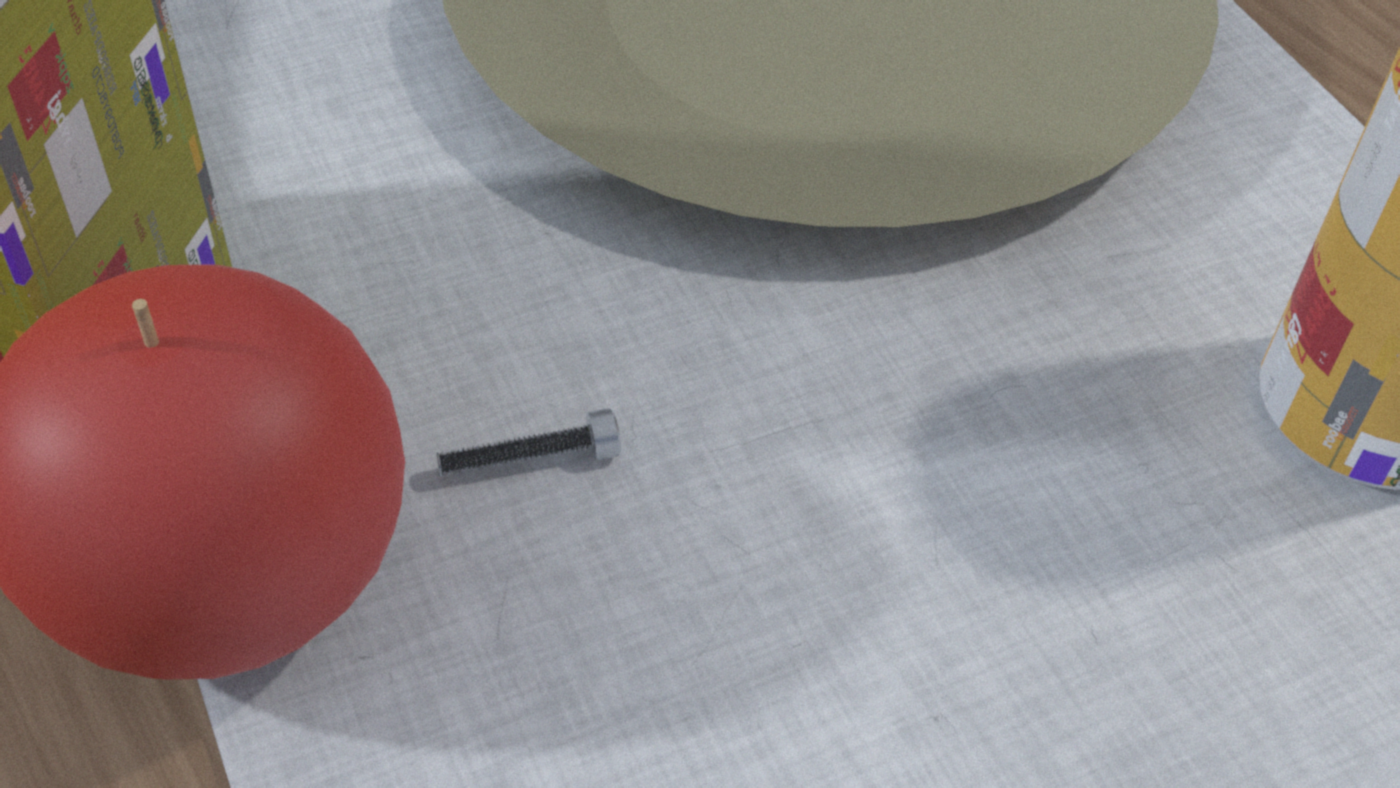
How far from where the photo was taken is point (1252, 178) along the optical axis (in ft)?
1.513

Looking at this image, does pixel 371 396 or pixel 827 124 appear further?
pixel 827 124

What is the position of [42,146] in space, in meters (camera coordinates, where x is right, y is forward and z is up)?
(-0.128, 0.330, 0.048)

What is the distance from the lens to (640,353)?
413 mm

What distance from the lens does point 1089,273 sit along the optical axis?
436 mm

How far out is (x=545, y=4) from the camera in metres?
0.483

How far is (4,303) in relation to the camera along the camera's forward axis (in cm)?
34.2

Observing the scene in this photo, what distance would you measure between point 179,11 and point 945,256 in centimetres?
23.4

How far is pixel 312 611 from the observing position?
32.2 cm

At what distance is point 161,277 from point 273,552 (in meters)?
0.060

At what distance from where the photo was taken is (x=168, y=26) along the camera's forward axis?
0.366 meters

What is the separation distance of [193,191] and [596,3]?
147mm

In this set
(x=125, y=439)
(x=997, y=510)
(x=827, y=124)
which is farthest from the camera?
(x=827, y=124)

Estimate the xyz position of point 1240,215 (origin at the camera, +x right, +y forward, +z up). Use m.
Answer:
(0.144, 0.452, 0.048)

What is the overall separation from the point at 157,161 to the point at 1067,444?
217 mm

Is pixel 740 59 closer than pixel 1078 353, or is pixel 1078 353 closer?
pixel 1078 353

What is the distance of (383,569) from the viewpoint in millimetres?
371

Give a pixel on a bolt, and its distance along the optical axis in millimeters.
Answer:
(541, 445), 385 millimeters
